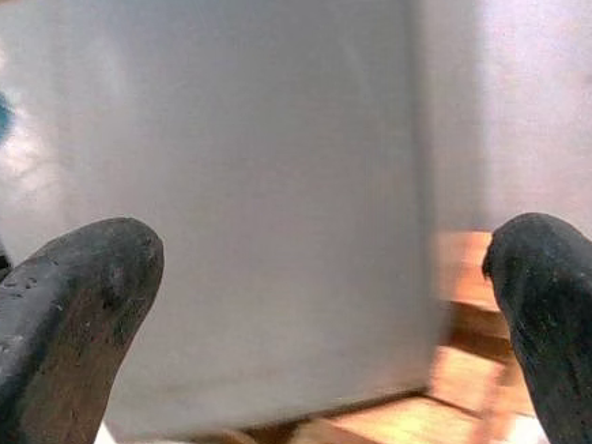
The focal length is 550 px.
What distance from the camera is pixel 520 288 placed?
91 mm

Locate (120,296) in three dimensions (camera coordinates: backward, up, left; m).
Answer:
(-0.084, -0.012, 0.027)

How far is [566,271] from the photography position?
0.257ft

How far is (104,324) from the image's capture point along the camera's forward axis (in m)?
0.079

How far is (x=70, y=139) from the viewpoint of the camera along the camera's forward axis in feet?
1.590

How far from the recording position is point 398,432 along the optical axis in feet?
2.309

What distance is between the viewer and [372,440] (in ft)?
2.309

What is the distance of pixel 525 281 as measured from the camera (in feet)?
0.293

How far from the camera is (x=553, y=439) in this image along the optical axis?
8.4 cm

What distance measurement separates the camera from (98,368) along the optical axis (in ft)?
0.257

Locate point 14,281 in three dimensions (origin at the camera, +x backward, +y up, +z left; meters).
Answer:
(-0.069, -0.008, 0.036)

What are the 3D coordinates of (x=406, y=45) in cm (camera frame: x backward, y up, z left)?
(-47.0, 15.0, -9.4)
